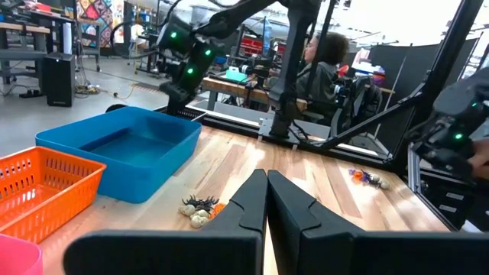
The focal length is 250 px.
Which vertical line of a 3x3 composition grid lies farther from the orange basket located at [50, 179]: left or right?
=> right
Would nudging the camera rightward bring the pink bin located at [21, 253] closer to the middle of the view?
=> no
